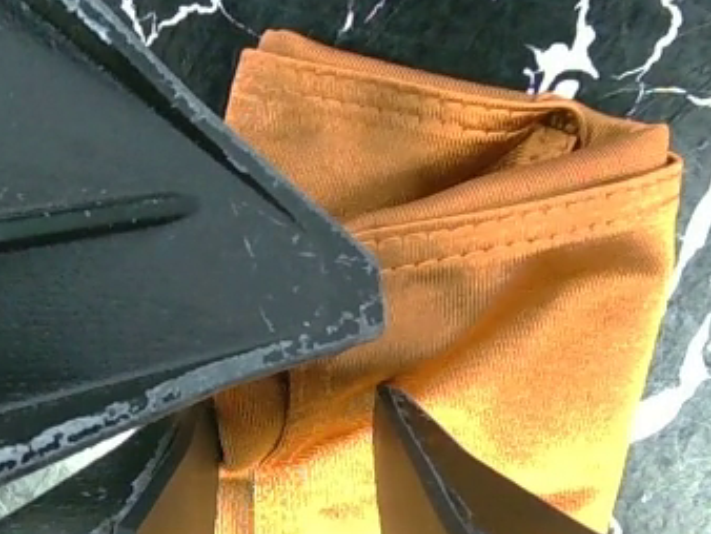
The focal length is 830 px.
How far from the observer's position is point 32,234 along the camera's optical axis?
0.084 metres

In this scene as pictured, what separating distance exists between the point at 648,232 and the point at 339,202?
0.055m

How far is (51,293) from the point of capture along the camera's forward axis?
3.53 inches

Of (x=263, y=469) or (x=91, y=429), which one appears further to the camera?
(x=263, y=469)

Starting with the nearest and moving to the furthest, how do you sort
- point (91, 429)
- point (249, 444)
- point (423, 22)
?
point (91, 429), point (249, 444), point (423, 22)

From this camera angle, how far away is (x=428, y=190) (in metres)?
0.155

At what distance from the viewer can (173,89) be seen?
0.097 meters

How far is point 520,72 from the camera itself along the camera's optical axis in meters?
0.164

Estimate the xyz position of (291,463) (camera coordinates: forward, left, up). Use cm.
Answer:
(15.6, 1.2, -3.8)

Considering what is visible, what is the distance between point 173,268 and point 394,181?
65 mm

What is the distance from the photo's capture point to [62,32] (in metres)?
0.090

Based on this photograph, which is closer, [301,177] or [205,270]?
[205,270]

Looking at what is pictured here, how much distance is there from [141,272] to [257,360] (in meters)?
0.020

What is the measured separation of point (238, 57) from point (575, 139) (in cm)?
7.0

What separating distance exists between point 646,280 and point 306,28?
0.082 m

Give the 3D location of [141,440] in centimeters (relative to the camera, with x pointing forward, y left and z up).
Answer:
(11.3, 3.0, -2.4)

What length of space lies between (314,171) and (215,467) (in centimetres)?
5.8

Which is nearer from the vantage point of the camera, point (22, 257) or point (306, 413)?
point (22, 257)

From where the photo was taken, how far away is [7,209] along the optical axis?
0.086 metres

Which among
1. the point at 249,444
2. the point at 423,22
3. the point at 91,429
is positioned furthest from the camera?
the point at 423,22

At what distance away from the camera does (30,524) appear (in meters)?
0.082

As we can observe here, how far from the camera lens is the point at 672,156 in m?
0.152

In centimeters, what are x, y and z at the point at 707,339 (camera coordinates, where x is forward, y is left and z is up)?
(16.4, -6.8, -1.4)
